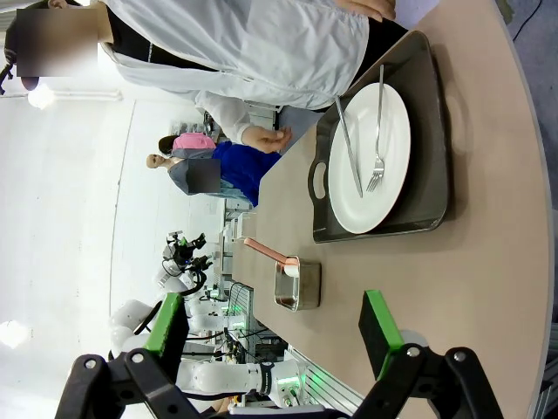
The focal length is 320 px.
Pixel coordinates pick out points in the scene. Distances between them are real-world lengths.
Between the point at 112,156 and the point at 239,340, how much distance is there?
12.938 feet

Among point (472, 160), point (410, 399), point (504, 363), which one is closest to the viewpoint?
point (504, 363)

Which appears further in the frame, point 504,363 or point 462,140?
point 462,140

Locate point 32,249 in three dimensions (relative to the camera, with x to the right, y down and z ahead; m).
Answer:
(-3.959, 0.546, 3.946)

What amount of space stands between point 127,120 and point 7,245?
9.805 ft

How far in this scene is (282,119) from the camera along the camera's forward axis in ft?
14.567

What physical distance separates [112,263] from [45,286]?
49.33 inches

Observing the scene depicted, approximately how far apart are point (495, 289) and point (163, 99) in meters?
5.700

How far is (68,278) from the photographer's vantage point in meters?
4.158

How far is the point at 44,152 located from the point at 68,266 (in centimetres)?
194.6

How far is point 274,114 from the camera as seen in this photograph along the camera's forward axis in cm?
460.4

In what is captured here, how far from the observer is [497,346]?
25.1 centimetres

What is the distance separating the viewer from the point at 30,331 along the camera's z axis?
374.4 centimetres

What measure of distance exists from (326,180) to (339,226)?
5.07 inches

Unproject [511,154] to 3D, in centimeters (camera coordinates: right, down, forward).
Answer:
(24.1, -6.3, 26.2)

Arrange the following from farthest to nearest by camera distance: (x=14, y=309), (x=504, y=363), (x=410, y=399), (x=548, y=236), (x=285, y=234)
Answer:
1. (x=14, y=309)
2. (x=285, y=234)
3. (x=410, y=399)
4. (x=504, y=363)
5. (x=548, y=236)

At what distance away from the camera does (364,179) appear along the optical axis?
532 mm

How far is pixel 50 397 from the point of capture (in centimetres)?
367.4

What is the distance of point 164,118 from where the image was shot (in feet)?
16.707

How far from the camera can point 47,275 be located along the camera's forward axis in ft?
13.157

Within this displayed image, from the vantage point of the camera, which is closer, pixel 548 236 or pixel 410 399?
pixel 548 236

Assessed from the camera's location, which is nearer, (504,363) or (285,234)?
(504,363)

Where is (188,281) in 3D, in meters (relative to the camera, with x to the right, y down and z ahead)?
(-0.394, 0.287, 1.311)
